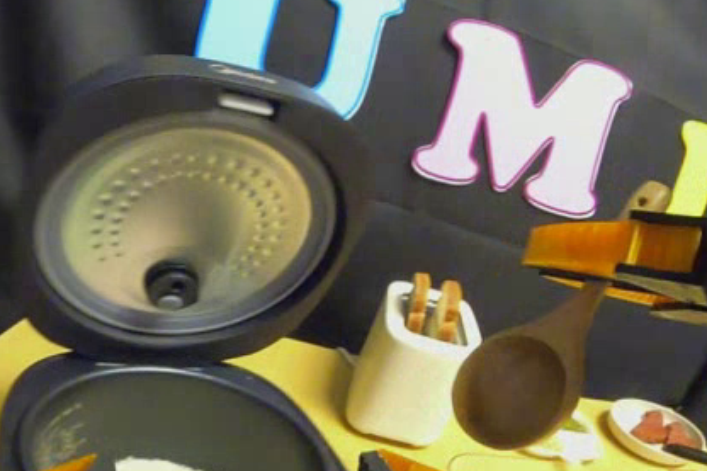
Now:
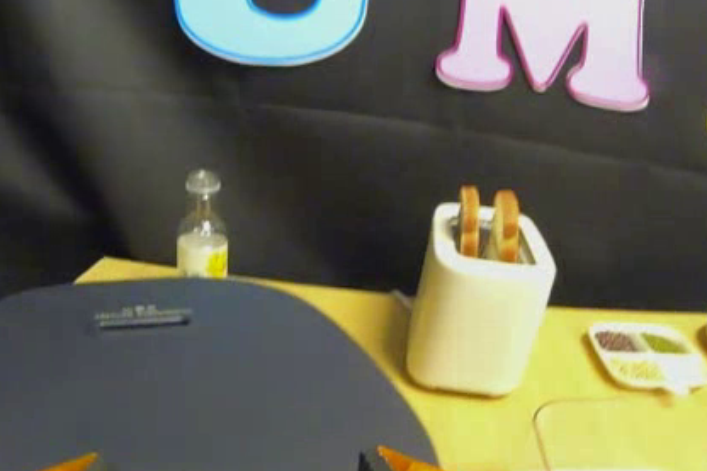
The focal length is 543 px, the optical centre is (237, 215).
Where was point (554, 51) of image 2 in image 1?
[520, 159]
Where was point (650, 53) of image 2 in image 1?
[605, 170]
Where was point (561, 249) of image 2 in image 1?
[491, 335]
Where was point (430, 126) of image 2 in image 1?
[397, 209]
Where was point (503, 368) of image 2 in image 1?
[428, 424]
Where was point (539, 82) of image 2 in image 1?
[500, 184]
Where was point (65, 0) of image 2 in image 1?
[94, 35]
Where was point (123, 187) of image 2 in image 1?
hidden
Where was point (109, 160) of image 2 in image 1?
hidden
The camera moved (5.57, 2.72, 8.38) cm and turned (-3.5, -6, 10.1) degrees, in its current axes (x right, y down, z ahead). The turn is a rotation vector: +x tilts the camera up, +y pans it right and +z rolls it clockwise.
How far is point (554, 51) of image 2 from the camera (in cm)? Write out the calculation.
Same point in image 1: (520, 159)
Lens distortion: too large to triangulate
Depth: about 67.9 cm
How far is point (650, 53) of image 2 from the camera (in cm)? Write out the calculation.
Same point in image 1: (605, 170)
Lens distortion: too large to triangulate
Depth: about 64.4 cm
